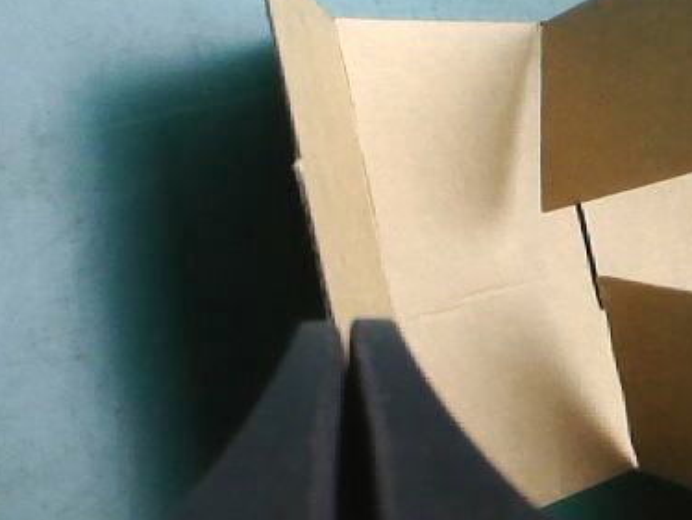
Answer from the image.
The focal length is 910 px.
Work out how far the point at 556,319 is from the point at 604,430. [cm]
Close to 4.4 centimeters.
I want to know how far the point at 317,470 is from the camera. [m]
The camera is 0.085 meters from the point at 317,470.
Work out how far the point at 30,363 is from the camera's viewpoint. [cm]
The point at 30,363 sits about 24.8 centimeters away.
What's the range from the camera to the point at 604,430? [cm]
The point at 604,430 sits about 34.2 centimeters away.
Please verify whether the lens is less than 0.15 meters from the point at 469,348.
no
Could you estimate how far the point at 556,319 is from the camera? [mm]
Looks like 335 millimeters.
